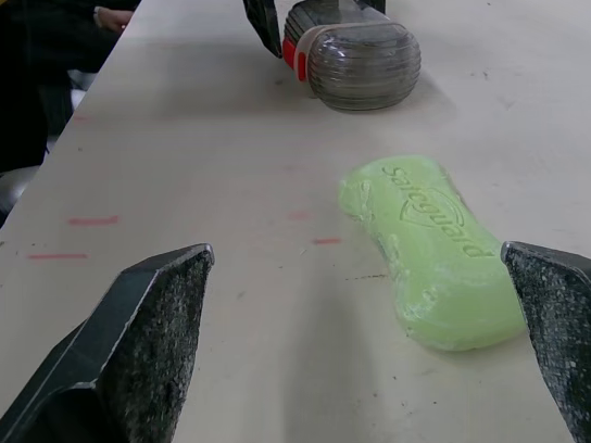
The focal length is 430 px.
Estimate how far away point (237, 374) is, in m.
0.128
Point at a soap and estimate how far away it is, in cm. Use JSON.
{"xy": [437, 249], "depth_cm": 14.5}
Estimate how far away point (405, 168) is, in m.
0.170
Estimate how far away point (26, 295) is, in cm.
14.7
